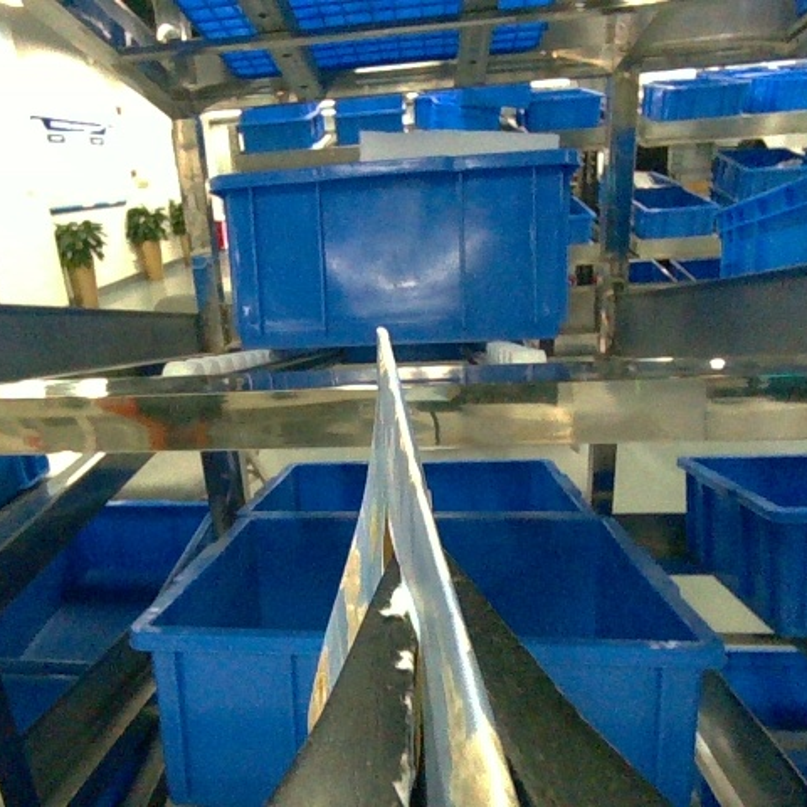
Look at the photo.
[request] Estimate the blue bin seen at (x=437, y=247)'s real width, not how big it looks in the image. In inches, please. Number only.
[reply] 6.6
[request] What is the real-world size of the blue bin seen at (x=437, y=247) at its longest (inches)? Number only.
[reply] 12.8
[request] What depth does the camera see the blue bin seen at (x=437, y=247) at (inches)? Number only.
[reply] 25.3
